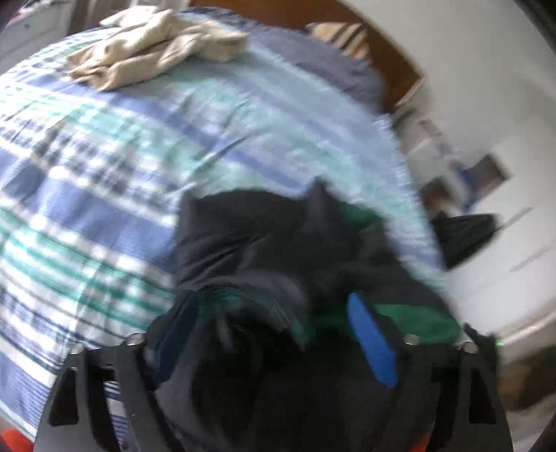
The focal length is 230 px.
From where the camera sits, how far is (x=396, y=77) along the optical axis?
4.343ft

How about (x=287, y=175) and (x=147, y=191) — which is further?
(x=287, y=175)

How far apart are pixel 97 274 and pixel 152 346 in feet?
0.564

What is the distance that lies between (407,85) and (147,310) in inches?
81.87

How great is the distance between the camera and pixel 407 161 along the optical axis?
1.592 meters

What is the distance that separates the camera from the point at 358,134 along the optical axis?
0.867m

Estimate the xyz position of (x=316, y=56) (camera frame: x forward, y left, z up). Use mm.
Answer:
(1077, -238, 1032)

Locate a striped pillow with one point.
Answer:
[344, 36]

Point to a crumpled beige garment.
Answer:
(157,45)

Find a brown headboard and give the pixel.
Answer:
(346, 13)

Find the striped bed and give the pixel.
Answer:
(73,174)

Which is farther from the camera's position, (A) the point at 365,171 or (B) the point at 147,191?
(A) the point at 365,171

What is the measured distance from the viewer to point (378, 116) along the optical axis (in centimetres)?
126.1

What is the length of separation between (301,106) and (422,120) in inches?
67.41

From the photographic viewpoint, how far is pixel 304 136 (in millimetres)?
560

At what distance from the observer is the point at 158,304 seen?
0.620 ft

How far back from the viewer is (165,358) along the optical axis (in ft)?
0.204

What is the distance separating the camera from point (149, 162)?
0.260 meters

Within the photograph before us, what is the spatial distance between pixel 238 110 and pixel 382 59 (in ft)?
5.063

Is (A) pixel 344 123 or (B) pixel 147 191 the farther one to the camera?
(A) pixel 344 123

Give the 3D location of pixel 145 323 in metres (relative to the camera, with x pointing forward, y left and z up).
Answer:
(0.172, 0.124, -0.091)
